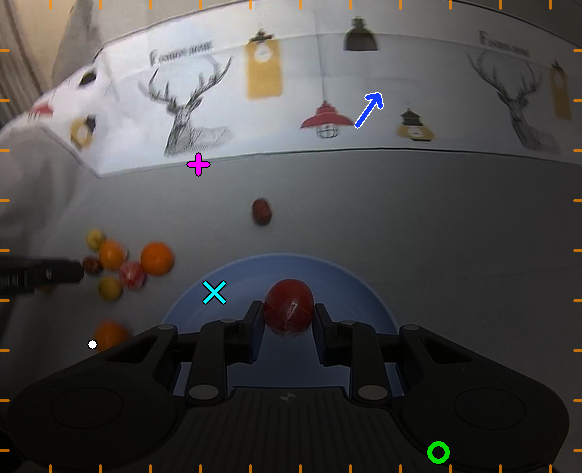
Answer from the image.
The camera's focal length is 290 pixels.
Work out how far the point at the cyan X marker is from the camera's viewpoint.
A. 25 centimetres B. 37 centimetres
A
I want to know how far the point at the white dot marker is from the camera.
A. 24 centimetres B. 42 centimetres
A
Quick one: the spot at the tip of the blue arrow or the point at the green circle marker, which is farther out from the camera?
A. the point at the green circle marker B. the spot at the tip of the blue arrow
B
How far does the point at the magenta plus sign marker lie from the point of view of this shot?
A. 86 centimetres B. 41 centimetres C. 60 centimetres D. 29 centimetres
B
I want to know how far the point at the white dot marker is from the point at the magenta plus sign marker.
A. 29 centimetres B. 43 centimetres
A
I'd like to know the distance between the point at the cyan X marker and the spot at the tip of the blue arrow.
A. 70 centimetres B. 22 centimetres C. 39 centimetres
C
